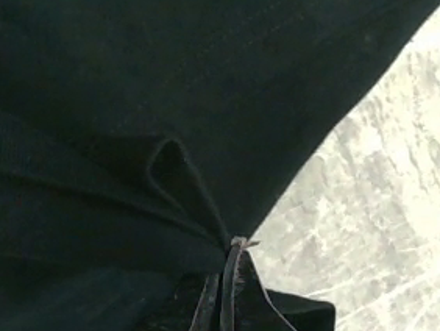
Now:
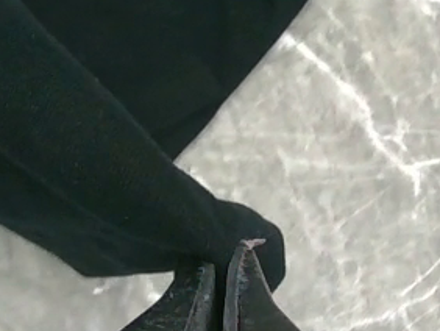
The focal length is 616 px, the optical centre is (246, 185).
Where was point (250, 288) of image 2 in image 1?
on the gripper
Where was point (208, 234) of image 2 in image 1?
moved
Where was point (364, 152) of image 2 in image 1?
out of view
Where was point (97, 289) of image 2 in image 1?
out of view
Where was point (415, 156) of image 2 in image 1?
out of view
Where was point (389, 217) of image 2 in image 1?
out of view
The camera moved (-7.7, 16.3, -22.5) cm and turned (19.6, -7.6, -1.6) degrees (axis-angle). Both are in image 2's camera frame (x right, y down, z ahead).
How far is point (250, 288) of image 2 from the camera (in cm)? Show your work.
Match in image 1: it moves with the camera, so can't triangulate
Depth by eye ≈ 11.4 cm
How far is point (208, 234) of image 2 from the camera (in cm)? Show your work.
Match in image 1: it moved, so can't triangulate
Depth by eye ≈ 13.3 cm
